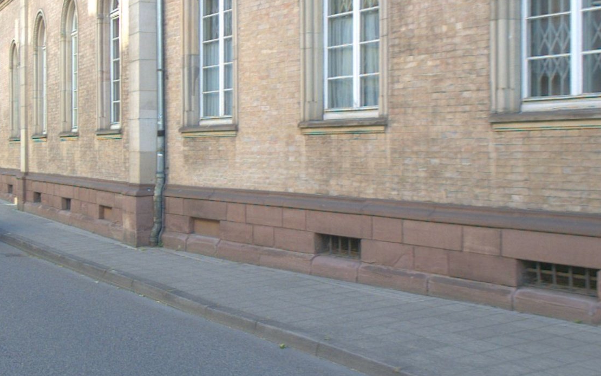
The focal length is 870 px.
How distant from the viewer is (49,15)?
1959 cm

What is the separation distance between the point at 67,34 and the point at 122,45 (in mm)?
4352

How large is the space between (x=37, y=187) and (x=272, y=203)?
36.0ft

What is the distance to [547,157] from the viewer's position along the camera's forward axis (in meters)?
8.22

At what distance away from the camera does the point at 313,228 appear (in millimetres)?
10829

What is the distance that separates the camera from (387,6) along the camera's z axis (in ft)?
31.8

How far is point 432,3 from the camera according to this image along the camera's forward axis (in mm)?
9242

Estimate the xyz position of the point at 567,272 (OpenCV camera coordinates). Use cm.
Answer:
(243, 73, 826)

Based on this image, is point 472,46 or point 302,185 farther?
point 302,185

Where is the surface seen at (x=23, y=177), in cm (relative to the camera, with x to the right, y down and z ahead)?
(-696, -23, 2154)

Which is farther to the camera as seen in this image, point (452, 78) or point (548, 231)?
point (452, 78)

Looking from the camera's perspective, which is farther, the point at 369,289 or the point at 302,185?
the point at 302,185

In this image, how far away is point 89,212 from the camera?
1650 cm

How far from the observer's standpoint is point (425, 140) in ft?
30.8

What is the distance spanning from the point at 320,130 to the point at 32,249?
646cm

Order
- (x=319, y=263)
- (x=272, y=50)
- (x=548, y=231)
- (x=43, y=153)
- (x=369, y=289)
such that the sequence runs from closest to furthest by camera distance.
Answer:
(x=548, y=231) < (x=369, y=289) < (x=319, y=263) < (x=272, y=50) < (x=43, y=153)

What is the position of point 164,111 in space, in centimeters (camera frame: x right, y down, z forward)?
(-215, -116, 1368)

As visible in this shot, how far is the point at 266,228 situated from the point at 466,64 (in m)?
3.81

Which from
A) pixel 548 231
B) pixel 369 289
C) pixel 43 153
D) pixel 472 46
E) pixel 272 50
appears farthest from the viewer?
pixel 43 153

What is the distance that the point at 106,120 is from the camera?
16.0m

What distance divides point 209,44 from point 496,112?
19.5 feet

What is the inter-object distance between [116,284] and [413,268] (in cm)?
397

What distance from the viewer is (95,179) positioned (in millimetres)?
16380
